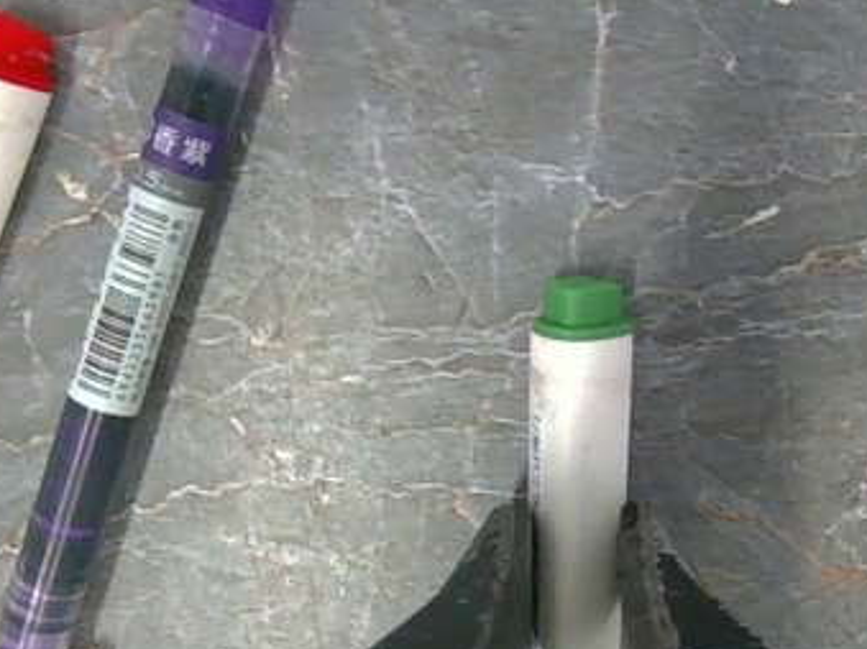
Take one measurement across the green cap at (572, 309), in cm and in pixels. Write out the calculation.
Actual span ~ 1.0 cm
Opposite edges: (543, 309), (625, 309)
Span in the image = 625 - 543 = 82 px
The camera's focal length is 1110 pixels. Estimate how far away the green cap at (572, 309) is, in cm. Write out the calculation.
Distance from the camera = focal length * actual span / span in the image = 1110 * 1.0 / 82 = 13.5 cm
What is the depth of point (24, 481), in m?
0.158
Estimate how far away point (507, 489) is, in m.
0.153
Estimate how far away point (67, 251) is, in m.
0.150
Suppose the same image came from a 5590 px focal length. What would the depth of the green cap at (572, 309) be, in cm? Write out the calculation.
Distance from the camera = focal length * actual span / span in the image = 5590 * 1.0 / 82 = 68.2 cm
